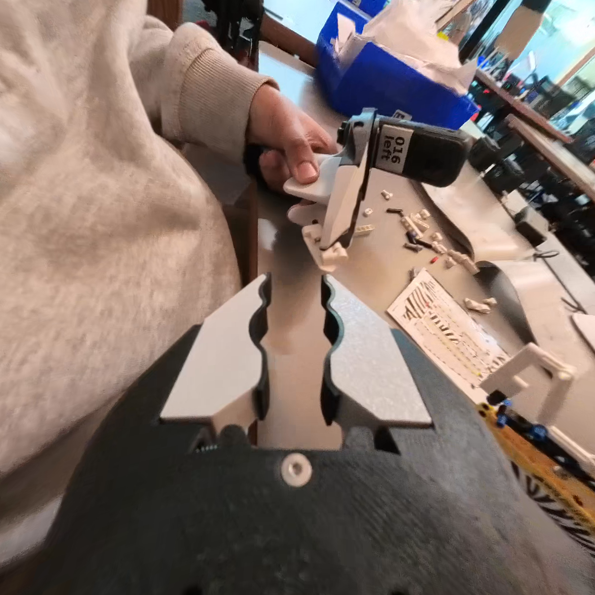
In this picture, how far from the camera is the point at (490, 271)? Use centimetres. 37.7
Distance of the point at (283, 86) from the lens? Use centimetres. 42.8
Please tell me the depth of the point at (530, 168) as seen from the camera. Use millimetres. 602
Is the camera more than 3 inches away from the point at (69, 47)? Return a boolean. true
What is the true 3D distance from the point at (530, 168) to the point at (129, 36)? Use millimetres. 818
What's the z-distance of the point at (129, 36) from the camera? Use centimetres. 15.0
